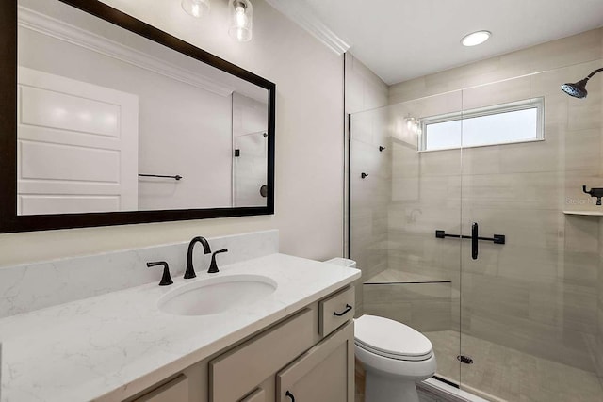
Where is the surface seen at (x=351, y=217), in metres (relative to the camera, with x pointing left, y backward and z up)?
(-0.42, -2.27, -0.14)

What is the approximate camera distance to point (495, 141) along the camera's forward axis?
2.04 metres

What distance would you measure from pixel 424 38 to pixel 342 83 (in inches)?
26.3

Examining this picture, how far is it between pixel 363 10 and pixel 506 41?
47.2 inches

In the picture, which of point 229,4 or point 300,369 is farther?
point 229,4

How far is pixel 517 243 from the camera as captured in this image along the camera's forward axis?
2.01m

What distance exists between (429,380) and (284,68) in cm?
222

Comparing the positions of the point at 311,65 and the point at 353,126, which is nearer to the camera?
the point at 311,65

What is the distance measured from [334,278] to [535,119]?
1.95 metres

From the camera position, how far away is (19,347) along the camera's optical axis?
23.5 inches

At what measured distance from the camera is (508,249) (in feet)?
6.70

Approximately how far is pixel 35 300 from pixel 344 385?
113 cm

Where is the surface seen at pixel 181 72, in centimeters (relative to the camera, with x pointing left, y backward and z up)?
(51, -116, 55)

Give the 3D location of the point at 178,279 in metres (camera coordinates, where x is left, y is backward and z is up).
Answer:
(0.49, -1.08, -0.31)

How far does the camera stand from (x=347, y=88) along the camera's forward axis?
2.23 meters

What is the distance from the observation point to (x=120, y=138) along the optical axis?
3.20ft

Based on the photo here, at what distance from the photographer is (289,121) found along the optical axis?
1.67 metres

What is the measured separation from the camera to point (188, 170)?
118 centimetres

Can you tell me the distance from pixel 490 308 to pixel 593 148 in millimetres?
1286

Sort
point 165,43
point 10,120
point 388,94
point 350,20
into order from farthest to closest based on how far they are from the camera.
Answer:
point 388,94 > point 350,20 > point 165,43 > point 10,120

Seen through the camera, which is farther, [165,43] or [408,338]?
[408,338]

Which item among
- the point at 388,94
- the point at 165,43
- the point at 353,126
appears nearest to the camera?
the point at 165,43

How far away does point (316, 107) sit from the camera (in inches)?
74.5
